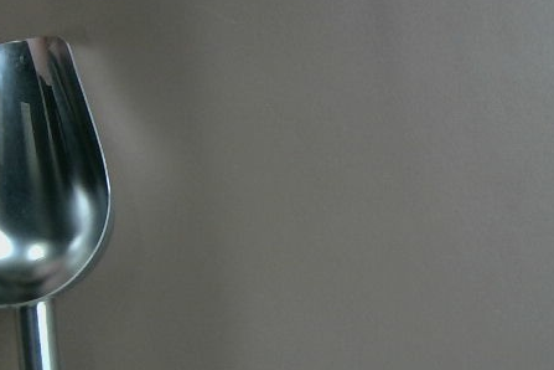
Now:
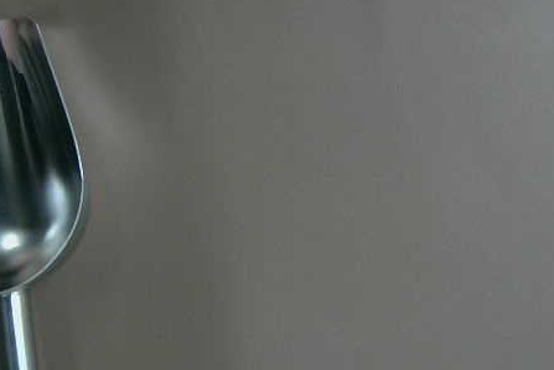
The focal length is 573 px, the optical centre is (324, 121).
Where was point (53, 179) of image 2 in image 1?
[79, 191]
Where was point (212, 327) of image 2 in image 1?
[228, 338]
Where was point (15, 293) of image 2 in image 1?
[41, 303]
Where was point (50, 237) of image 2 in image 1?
[74, 249]
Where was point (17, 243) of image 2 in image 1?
[43, 254]
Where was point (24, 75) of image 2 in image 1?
[52, 90]
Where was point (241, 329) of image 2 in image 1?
[255, 341]
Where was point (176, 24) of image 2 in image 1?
[200, 45]
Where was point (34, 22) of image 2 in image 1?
[64, 40]
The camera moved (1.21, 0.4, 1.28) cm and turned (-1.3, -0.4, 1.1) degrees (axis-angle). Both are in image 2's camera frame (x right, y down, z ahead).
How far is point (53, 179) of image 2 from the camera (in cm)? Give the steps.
Same point in image 1: (79, 191)
Lens distortion: small
With the camera's turn undone = (79, 191) rotated by (1.3, 0.4, -1.1) degrees = (86, 182)
Disparity in x = 86 - 53 = 33 px
Pixels from centre = 86 - 324 = -238 px
Depth = (focal length · move right - pixels from centre · move ahead) / disparity = (573 · 1.21 - (-238) · 1.28) / 33 = (693.33 - (-304.64)) / 33 = 997.97 / 33 = 30.2 cm
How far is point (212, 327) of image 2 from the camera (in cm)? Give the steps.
Same point in image 1: (228, 338)
Lens distortion: small
With the camera's turn undone = (228, 338) rotated by (1.3, 0.4, -1.1) degrees = (237, 325)
Disparity in x = 237 - 212 = 25 px
Pixels from centre = 237 - 324 = -87 px
Depth = (focal length · move right - pixels from centre · move ahead) / disparity = (573 · 1.21 - (-87) · 1.28) / 25 = (693.33 - (-111.36)) / 25 = 804.69 / 25 = 32.2 cm
